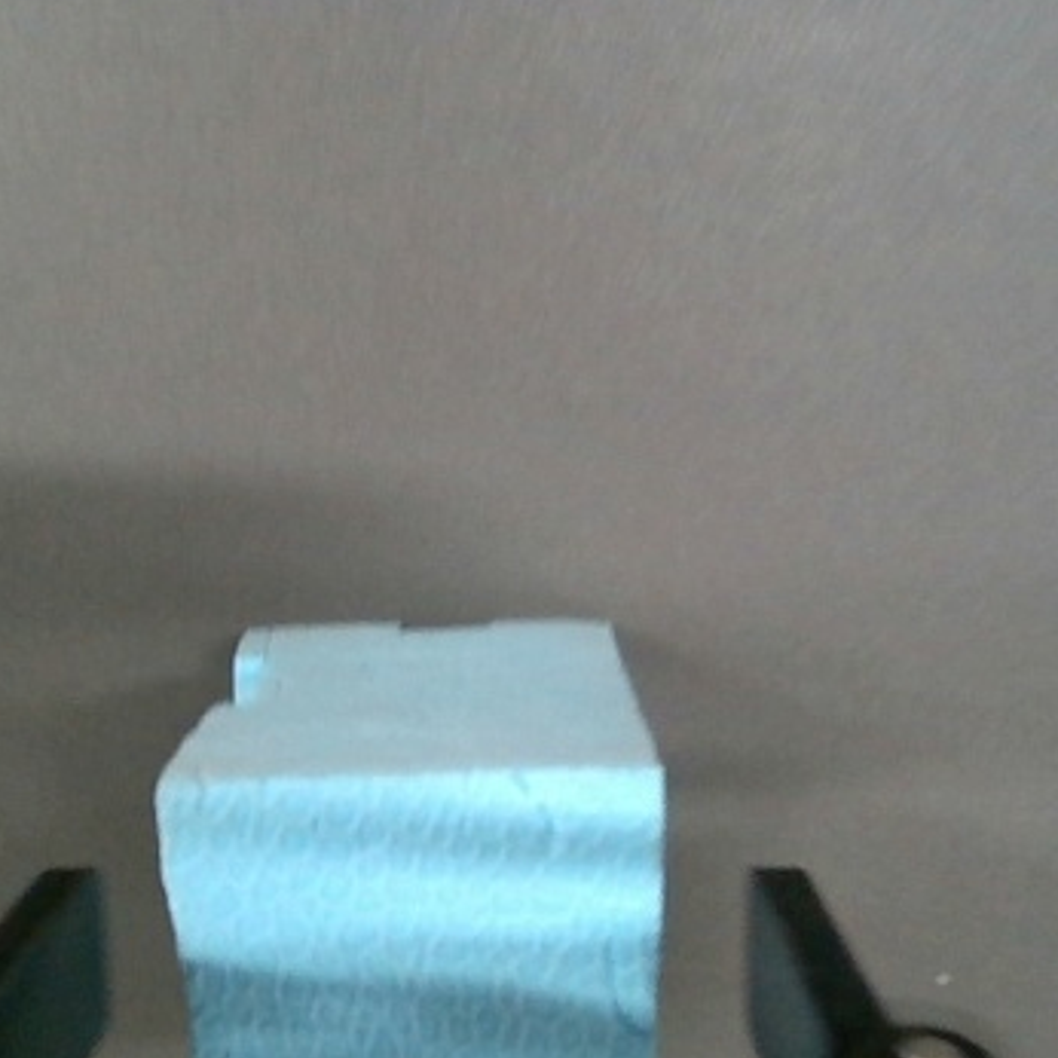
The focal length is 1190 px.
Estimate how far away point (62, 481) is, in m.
0.19
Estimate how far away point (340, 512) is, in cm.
19.3
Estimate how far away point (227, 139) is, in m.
0.18
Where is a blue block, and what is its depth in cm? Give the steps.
Position in the image: (414, 824)
Edges: (175, 931), (658, 919)
Size in the image = sqrt((658 - 175)**2 + (931 - 919)**2) = 483 px
Real size ~ 5.5 cm
Distance = focal length * real size / size in the image = 1190 * 5.5 / 483 = 13.6 cm
